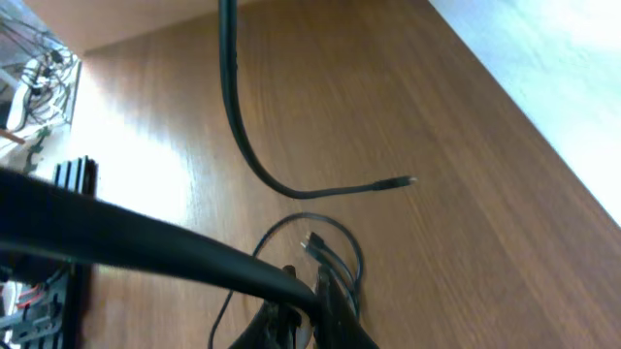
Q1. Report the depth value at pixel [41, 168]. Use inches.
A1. 68

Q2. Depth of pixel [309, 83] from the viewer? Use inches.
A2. 24

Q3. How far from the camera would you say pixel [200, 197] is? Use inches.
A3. 20

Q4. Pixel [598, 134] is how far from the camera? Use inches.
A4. 16

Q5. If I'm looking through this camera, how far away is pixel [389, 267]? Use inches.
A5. 17

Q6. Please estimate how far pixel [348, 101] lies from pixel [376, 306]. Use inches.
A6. 14

